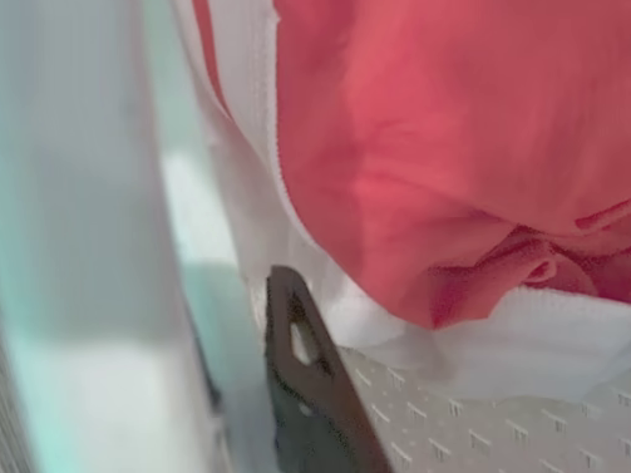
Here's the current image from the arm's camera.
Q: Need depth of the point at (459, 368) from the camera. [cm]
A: Around 19.2cm.
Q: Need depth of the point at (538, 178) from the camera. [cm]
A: Around 15.0cm.
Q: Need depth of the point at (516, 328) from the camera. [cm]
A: Around 18.4cm.
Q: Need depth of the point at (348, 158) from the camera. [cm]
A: Around 13.4cm.
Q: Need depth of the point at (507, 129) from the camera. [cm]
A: Around 14.3cm.
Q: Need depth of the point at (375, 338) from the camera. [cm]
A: Around 17.6cm.
